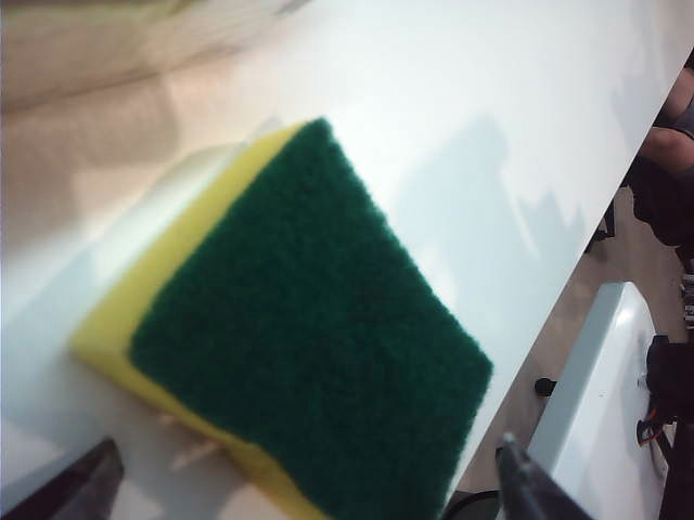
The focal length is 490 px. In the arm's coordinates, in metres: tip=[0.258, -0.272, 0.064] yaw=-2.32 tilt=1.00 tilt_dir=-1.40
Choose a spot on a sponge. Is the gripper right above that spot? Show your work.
Sponge: at (278, 322)
Where the gripper would land: (281, 452)
Error right in the picture ≈ -0.005 m
Error up in the picture ≈ 0.026 m
Picture right, in the arm's axes = (cos(yaw), sin(yaw)) = (cos(-2.32), sin(-2.32)) = (-0.681, -0.732)
Picture up, in the arm's axes = (-sin(yaw), cos(yaw)) = (0.732, -0.681)
Move = error right · picture right + error up · picture up = -0.005 · (-0.681, -0.732) + 0.026 · (0.732, -0.681) = (0.022, -0.014) m
New position = tip + move = (0.258, -0.272) + (0.022, -0.014) = (0.280, -0.286) m
Length of the move = √(0.022² + (-0.014)²) = 0.026 m
Lined up (within 0.02 m)? 0.026 ≥ 0.02, so no
